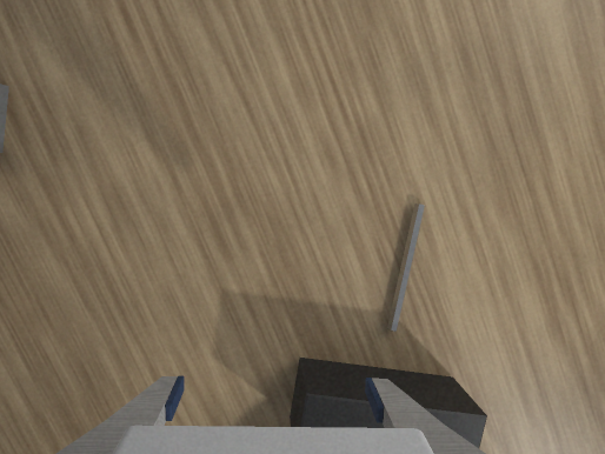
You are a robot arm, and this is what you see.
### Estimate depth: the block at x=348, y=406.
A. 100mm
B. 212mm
B

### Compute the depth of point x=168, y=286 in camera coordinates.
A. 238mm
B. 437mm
A

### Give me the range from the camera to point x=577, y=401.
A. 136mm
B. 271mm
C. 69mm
B

